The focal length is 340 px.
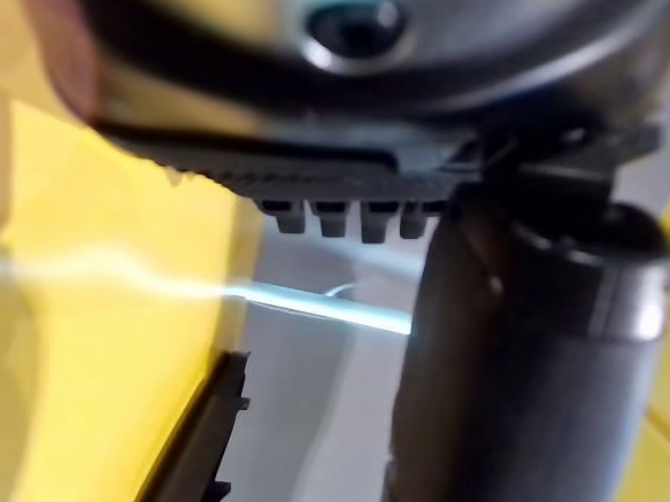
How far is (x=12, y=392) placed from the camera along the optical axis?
12.0 cm

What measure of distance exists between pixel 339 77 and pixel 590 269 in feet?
0.142

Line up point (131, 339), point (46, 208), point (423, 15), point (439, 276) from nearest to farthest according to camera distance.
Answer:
point (423, 15) < point (439, 276) < point (46, 208) < point (131, 339)

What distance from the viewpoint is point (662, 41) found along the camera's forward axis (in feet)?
0.146

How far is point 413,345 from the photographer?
7.4 centimetres

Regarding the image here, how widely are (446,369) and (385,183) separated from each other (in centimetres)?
3.7

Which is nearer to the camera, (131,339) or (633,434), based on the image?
(633,434)

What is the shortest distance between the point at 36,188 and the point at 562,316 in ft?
0.477

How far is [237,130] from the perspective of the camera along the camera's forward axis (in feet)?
0.176

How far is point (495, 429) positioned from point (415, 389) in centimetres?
2.0

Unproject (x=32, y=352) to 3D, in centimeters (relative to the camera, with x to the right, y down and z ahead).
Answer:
(-10.7, 3.6, 12.7)

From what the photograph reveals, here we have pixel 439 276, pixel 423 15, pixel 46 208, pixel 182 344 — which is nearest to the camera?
pixel 423 15

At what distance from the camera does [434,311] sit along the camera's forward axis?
0.216ft

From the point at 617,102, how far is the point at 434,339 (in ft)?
0.157

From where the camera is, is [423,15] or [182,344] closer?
[423,15]

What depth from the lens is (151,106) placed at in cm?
5.1

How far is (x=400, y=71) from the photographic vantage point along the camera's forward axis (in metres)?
0.048

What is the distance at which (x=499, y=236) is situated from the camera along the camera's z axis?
5.2 cm

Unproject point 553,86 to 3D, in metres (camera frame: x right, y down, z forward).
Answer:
(0.030, -0.023, 0.047)

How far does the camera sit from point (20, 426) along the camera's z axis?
0.420 ft

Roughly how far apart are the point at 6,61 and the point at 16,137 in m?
0.026

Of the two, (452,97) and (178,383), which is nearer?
(452,97)

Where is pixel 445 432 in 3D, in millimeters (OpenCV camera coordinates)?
(21, 34, 61)
